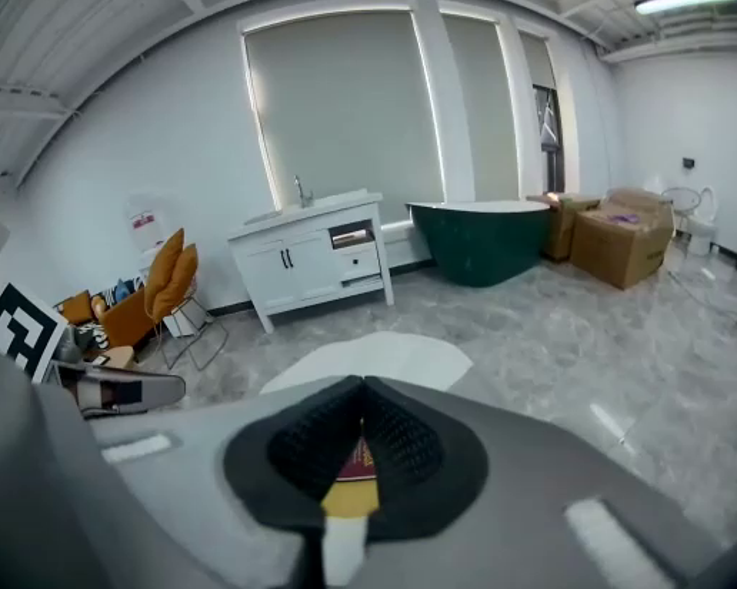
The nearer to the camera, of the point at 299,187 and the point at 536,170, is the point at 299,187.
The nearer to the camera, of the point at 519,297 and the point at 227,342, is the point at 519,297.
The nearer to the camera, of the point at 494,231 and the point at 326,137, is the point at 494,231.
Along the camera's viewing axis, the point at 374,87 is 1.27 m out.
